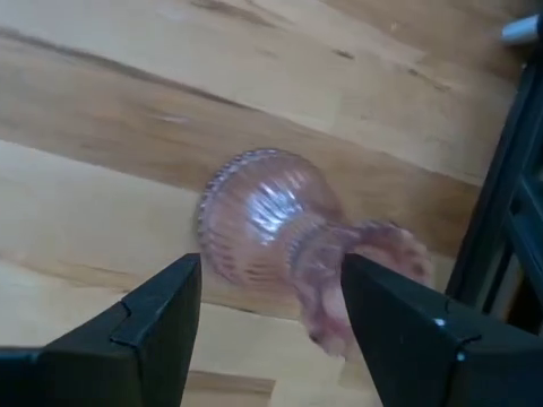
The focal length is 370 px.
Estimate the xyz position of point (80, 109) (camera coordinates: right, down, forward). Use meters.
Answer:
(-0.080, -0.040, 0.147)

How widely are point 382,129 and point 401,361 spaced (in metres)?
0.142

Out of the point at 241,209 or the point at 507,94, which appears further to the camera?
the point at 507,94

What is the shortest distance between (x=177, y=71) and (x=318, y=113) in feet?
0.231

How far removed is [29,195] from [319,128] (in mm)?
135

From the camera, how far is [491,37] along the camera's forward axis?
207mm

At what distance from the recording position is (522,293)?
0.729ft

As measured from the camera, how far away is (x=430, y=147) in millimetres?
208

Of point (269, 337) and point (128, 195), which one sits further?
point (269, 337)

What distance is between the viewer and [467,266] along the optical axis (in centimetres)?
22.5

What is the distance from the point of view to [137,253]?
0.546 feet

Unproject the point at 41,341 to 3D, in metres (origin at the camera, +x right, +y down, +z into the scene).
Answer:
(-0.106, 0.064, 0.159)

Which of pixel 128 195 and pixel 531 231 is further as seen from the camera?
pixel 531 231

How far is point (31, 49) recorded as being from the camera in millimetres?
138

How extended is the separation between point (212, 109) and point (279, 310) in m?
0.109

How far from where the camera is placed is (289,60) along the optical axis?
0.567 feet

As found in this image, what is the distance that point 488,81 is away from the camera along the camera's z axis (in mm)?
212

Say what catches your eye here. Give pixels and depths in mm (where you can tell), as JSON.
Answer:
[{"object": "tabletop", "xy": [11, 170], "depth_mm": 143}, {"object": "pink glass holder", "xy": [259, 221]}]
